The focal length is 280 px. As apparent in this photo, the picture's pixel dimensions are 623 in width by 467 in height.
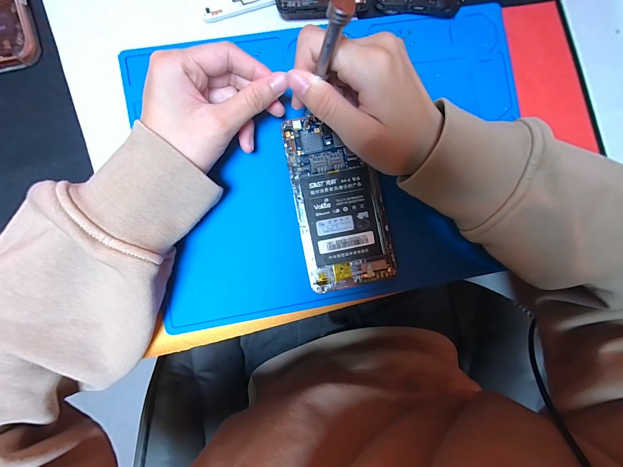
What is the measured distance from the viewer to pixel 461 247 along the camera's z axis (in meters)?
0.243

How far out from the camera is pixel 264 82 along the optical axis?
0.186 meters

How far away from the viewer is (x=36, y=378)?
0.621 feet

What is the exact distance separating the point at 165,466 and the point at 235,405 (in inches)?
4.72

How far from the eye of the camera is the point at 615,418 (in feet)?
0.681

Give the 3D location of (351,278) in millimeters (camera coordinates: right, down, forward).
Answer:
(32, 37, 231)

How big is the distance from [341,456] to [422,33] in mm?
413

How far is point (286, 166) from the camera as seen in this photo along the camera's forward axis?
0.756 ft

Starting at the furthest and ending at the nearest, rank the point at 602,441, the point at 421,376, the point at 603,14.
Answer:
the point at 421,376, the point at 603,14, the point at 602,441

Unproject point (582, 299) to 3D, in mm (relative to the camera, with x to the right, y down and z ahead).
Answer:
(235, 58, 247)

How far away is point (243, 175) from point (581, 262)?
10.25 inches

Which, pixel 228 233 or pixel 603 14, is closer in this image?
pixel 228 233

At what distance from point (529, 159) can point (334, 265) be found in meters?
0.153

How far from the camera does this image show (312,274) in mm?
228

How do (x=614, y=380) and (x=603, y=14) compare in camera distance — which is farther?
(x=603, y=14)

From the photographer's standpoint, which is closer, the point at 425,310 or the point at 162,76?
the point at 162,76

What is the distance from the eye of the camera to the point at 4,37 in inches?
8.36

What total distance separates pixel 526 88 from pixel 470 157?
0.141 metres

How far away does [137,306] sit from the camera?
0.178 metres

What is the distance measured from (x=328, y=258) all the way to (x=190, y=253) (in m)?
0.111

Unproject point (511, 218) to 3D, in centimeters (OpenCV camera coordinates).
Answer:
(13.4, -1.0, 18.9)

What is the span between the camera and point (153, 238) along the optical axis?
177 millimetres

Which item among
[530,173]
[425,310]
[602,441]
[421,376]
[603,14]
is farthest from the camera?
[425,310]
